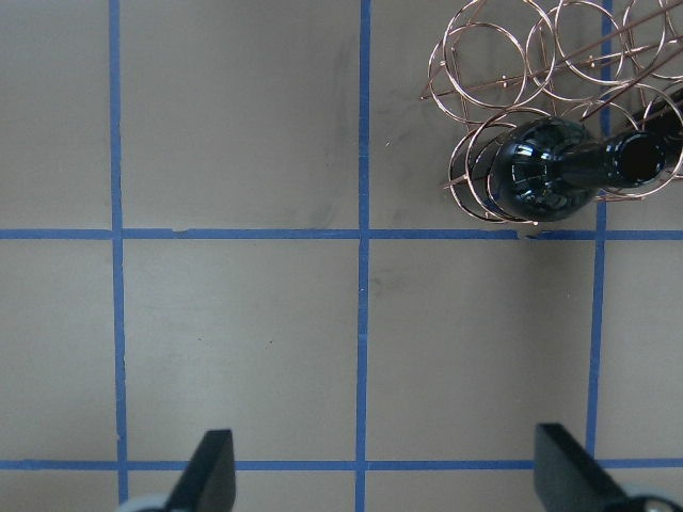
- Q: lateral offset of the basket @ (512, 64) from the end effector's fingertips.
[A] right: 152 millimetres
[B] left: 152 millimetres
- A
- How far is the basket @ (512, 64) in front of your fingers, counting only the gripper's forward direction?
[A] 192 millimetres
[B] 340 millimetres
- B
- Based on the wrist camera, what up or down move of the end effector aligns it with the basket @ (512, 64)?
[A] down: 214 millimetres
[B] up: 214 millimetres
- B
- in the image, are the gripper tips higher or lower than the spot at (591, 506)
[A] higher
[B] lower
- A
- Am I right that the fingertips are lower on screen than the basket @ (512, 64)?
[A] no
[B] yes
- B
